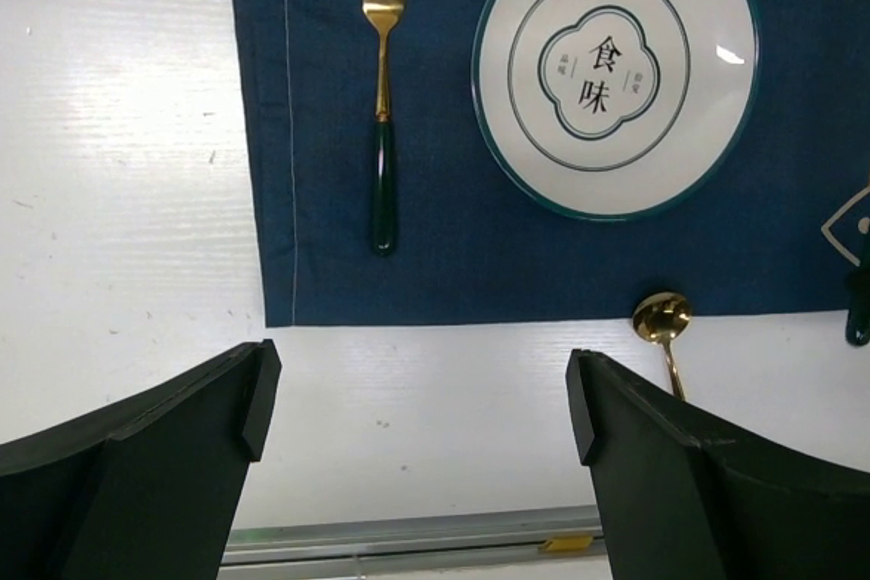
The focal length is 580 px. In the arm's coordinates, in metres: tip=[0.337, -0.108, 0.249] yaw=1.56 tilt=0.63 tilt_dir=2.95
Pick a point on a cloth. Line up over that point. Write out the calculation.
Cloth: pixel (759, 241)
Going straight down, the gripper lands at: (387, 229)
Gap right in the picture ≈ 0.260 m
Gap up in the picture ≈ -0.012 m
Picture right, in the arm's axes = (cos(yaw), sin(yaw)) = (cos(1.56), sin(1.56)) = (0.011, 1.000)
Picture up, in the arm's axes = (-sin(yaw), cos(yaw)) = (-1.000, 0.011)
Move = gap right * picture right + gap up * picture up = 0.260 * (0.011, 1.000) + (-0.012) * (-1.000, 0.011) = (0.015, 0.260) m
Goal = tip + move = (0.337, -0.108) + (0.015, 0.260) = (0.352, 0.152) m
Distance to move = sqrt(0.015^2 + 0.260^2) = 0.260 m
Already lined up (within 0.02 m)? 0.260 >= 0.02, so no
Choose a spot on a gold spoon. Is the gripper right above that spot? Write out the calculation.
Gold spoon: pixel (660, 318)
Going straight down, the gripper lands at: (387, 229)
Gap right in the picture ≈ 0.190 m
Gap up in the picture ≈ -0.066 m
Picture right, in the arm's axes = (cos(yaw), sin(yaw)) = (cos(1.56), sin(1.56)) = (0.011, 1.000)
Picture up, in the arm's axes = (-sin(yaw), cos(yaw)) = (-1.000, 0.011)
Move = gap right * picture right + gap up * picture up = 0.190 * (0.011, 1.000) + (-0.066) * (-1.000, 0.011) = (0.068, 0.189) m
Goal = tip + move = (0.337, -0.108) + (0.068, 0.189) = (0.405, 0.081) m
Distance to move = sqrt(0.068^2 + 0.189^2) = 0.201 m
Lined up (within 0.02 m)? 0.201 >= 0.02, so no
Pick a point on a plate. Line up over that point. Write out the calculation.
Plate: pixel (614, 56)
Going straight down, the gripper lands at: (387, 229)
Gap right in the picture ≈ 0.140 m
Gap up in the picture ≈ 0.106 m
Picture right, in the arm's axes = (cos(yaw), sin(yaw)) = (cos(1.56), sin(1.56)) = (0.011, 1.000)
Picture up, in the arm's axes = (-sin(yaw), cos(yaw)) = (-1.000, 0.011)
Move = gap right * picture right + gap up * picture up = 0.140 * (0.011, 1.000) + 0.106 * (-1.000, 0.011) = (-0.104, 0.141) m
Goal = tip + move = (0.337, -0.108) + (-0.104, 0.141) = (0.233, 0.033) m
Distance to move = sqrt((-0.104)^2 + 0.141^2) = 0.175 m
Already lined up (within 0.02 m)? 0.175 >= 0.02, so no
